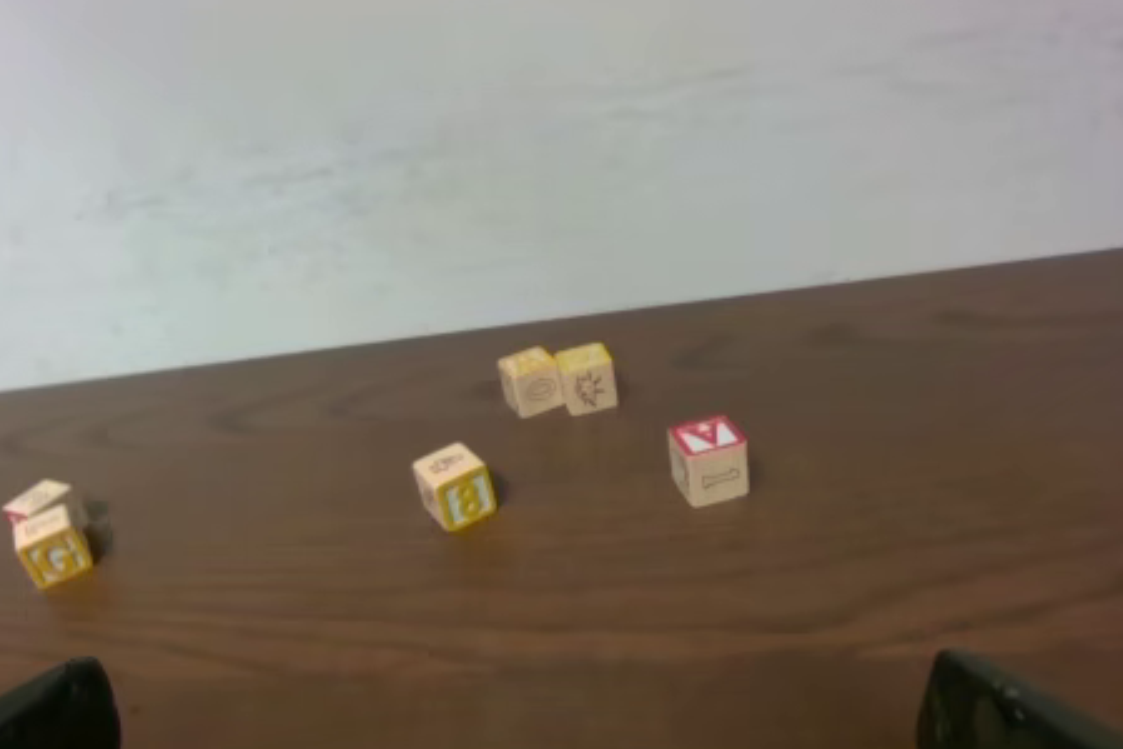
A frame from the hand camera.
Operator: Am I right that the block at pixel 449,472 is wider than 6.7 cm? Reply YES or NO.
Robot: NO
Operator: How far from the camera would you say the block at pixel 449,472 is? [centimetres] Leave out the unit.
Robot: 40.9
